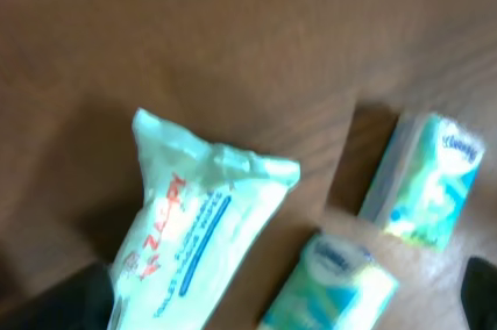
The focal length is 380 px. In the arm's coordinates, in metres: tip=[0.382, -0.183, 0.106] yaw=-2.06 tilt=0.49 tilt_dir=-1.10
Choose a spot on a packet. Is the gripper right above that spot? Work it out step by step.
Packet: pixel (217, 187)
Where the gripper would land: (236, 211)
Offset right in the image: about -0.009 m
Offset up in the image: about 0.012 m
Image right, in the arm's axes = (cos(yaw), sin(yaw)) = (cos(-2.06), sin(-2.06)) = (-0.470, -0.883)
Image up, in the arm's axes = (-sin(yaw), cos(yaw)) = (0.883, -0.470)
Move = offset right * image right + offset up * image up = -0.009 * (-0.470, -0.883) + 0.012 * (0.883, -0.470) = (0.015, 0.002) m
New position = tip + move = (0.382, -0.183) + (0.015, 0.002) = (0.397, -0.181) m
Distance to move = sqrt(0.015^2 + 0.002^2) = 0.015 m
Lined up (within 0.02 m)? 0.015 < 0.02, so yes
